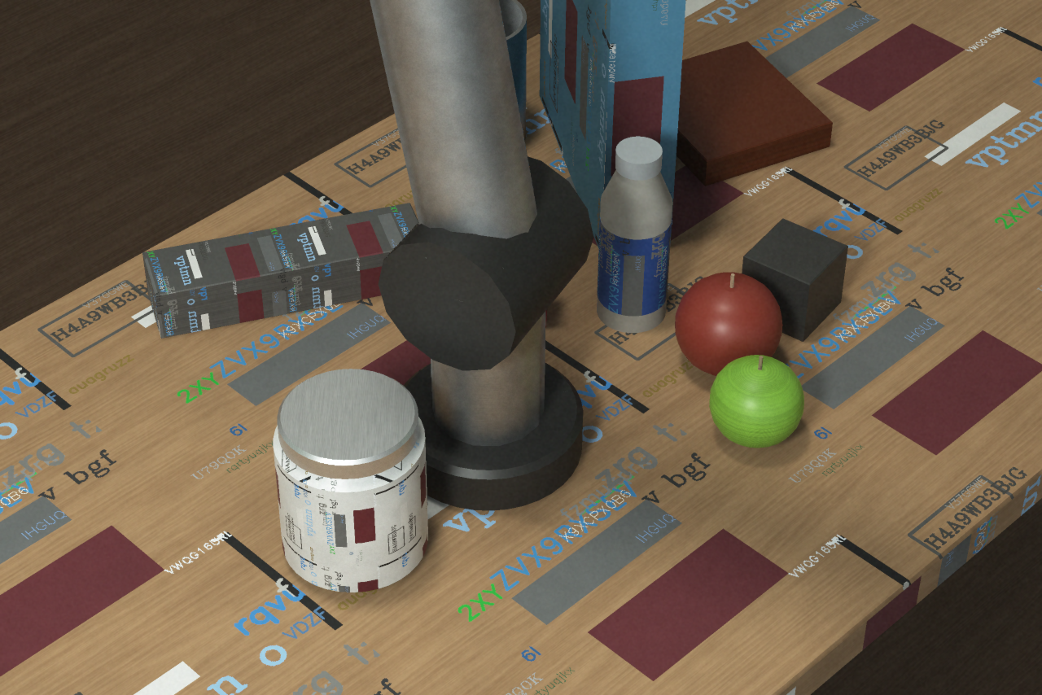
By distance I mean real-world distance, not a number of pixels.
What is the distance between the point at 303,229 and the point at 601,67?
23.3cm

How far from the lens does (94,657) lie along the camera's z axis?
131.6 cm

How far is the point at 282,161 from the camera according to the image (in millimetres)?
3069

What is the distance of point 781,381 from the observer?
1420 millimetres

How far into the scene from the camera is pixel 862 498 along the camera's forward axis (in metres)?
1.417

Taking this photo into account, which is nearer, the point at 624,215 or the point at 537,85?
the point at 624,215

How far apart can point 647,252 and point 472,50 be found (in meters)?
0.298

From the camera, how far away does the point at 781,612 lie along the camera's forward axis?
1345mm

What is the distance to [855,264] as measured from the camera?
5.217 feet

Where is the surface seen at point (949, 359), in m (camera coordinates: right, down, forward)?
(0.286, 0.008, 1.516)

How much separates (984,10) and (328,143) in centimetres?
141.6

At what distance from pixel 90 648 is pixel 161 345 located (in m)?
0.267

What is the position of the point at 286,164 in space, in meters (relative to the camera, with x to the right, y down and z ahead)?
(-0.317, -0.247, 3.064)

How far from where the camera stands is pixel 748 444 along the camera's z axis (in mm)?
1431

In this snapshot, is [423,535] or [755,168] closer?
[423,535]

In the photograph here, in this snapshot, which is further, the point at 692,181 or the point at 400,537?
the point at 692,181

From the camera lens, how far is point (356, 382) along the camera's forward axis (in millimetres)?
1332
